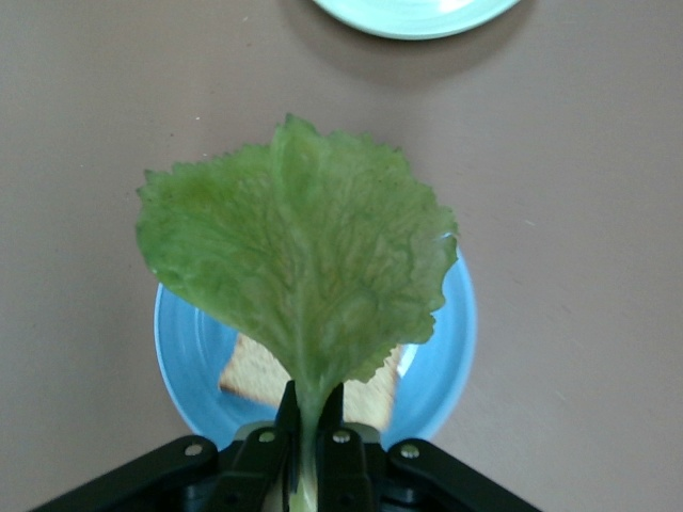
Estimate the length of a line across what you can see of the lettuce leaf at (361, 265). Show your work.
True size: about 8.9 cm
Endpoints: (244, 334), (451, 212)
Size in the image = sqrt((451 - 244)^2 + (334 - 212)^2) = 240 px
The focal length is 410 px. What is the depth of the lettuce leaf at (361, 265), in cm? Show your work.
Depth = focal length * true size / size in the image = 410 * 8.9 / 240 = 15.2 cm
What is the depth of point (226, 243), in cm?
14.1
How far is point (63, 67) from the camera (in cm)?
31.3
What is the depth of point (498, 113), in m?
0.289
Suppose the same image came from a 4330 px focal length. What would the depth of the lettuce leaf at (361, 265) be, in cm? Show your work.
Depth = focal length * true size / size in the image = 4330 * 8.9 / 240 = 160.6 cm
